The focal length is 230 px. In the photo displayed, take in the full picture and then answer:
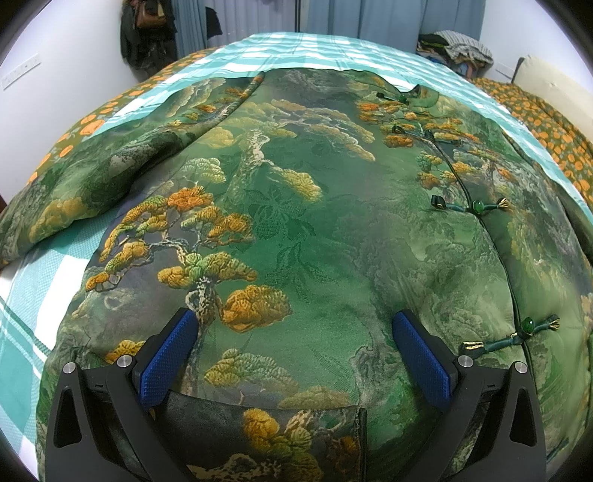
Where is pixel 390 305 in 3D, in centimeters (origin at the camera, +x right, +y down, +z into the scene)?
(4.5, 3.1, 10.2)

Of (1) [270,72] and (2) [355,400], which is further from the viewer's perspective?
(1) [270,72]

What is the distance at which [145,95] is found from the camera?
1.072 ft

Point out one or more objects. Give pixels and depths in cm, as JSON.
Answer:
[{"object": "jacket", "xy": [315, 230], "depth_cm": 12.4}]

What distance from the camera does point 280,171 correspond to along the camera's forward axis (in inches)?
5.79

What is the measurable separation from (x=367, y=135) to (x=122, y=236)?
0.665 ft

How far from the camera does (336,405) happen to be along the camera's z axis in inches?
2.98

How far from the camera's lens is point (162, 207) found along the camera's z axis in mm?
133

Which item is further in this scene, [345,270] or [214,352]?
[345,270]

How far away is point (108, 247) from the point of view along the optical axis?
0.114 meters

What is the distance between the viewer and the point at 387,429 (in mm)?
68

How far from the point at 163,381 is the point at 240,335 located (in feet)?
0.131

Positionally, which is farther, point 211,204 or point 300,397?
point 211,204

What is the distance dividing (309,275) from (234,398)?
6.6 centimetres

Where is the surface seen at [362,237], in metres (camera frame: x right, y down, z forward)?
(0.036, -0.002, 0.122)

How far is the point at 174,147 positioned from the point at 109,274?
0.358 ft

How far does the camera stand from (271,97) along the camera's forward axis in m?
0.208

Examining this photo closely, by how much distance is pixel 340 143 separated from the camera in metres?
0.167
